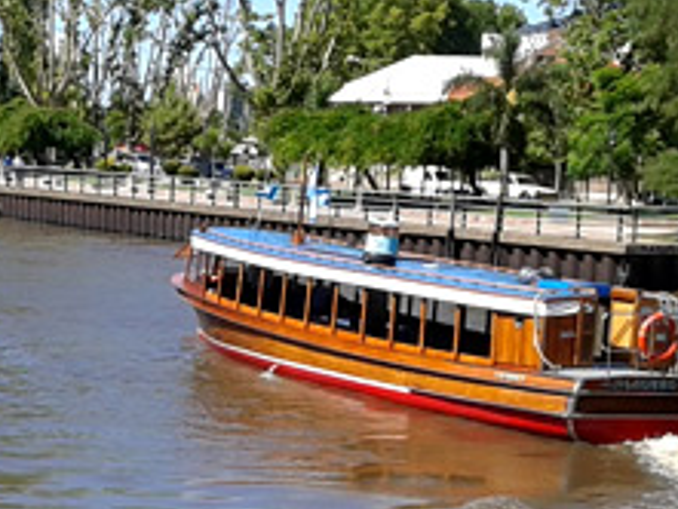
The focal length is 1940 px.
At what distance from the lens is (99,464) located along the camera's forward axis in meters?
22.9

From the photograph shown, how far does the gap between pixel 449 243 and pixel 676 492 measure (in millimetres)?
31236

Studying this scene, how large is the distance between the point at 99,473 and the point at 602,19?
5152cm

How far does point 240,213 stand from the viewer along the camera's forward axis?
2726 inches

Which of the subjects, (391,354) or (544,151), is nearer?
(391,354)

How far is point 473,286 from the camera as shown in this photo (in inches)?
1115

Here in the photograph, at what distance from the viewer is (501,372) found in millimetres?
27235

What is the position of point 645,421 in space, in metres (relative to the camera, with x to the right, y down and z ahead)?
(3.93, 2.18, 26.04)

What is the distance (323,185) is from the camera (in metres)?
79.6

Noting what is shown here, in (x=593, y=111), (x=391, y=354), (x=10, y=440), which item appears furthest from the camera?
(x=593, y=111)

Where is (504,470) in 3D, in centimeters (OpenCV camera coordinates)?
(201, 267, 2444)

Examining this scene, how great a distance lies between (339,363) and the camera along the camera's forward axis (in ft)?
99.5

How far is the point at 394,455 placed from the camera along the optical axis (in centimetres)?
2508

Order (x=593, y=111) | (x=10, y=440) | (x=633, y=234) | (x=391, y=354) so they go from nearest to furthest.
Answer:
1. (x=10, y=440)
2. (x=391, y=354)
3. (x=633, y=234)
4. (x=593, y=111)

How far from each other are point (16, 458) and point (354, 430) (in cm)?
570

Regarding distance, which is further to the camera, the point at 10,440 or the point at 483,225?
the point at 483,225

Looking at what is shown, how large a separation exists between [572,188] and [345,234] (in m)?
20.7

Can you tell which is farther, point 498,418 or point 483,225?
point 483,225

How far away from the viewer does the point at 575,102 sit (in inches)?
2713

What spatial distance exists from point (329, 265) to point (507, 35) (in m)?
42.6

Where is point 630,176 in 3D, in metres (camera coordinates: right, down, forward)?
(8.95, -2.42, 62.50)

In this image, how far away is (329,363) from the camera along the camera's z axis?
30588mm

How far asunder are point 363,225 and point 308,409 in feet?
103
